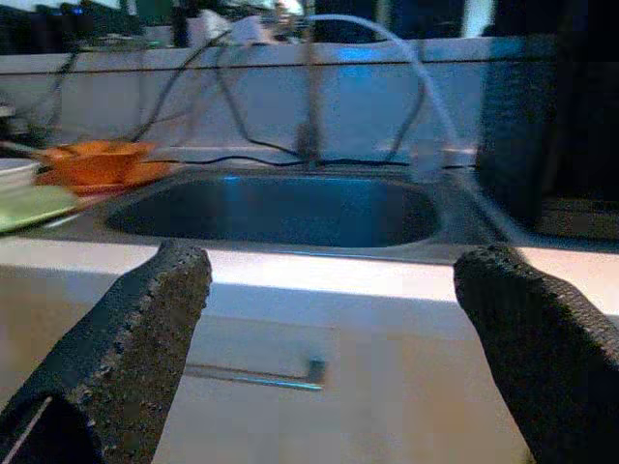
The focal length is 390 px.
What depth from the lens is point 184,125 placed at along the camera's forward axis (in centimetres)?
83.8

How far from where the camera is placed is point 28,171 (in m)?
0.511

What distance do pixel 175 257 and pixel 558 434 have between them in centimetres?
8.2

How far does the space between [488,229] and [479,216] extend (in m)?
0.052

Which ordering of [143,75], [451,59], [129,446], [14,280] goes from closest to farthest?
[129,446] → [14,280] → [451,59] → [143,75]

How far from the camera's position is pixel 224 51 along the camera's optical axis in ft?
2.485

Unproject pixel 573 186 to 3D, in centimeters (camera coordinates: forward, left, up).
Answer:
(37.3, -25.6, 4.2)

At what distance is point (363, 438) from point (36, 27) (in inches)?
42.38

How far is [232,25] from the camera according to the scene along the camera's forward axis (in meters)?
0.733

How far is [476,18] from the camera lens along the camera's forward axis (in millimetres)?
682

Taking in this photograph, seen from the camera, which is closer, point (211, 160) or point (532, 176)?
point (532, 176)

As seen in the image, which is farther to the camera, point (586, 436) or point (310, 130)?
point (310, 130)

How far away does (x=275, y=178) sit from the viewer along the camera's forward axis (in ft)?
2.424

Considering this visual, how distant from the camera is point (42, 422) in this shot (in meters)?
0.050

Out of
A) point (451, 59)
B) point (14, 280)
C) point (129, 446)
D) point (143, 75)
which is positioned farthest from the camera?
point (143, 75)

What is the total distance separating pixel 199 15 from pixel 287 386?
2.475 ft

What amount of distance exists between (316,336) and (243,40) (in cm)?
61.3

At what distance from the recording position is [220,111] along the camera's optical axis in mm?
811

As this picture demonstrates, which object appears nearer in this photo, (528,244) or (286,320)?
(286,320)

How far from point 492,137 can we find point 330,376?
0.406m

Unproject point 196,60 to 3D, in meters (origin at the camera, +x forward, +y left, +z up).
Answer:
(0.775, 0.223, 0.338)

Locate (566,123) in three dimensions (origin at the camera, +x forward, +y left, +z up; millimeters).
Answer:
(359, -240, 99)

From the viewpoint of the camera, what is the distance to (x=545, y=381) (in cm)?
7.2
